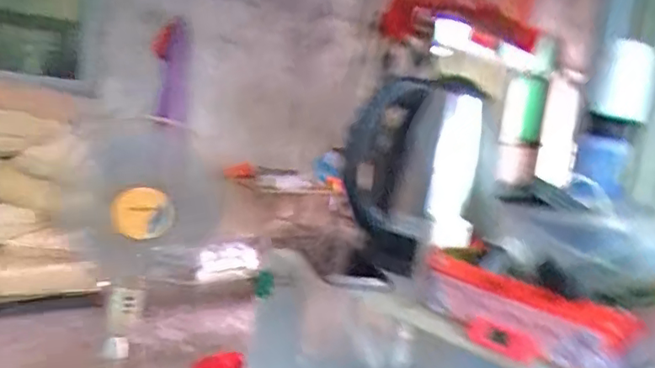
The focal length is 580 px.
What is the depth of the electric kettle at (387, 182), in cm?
64.6
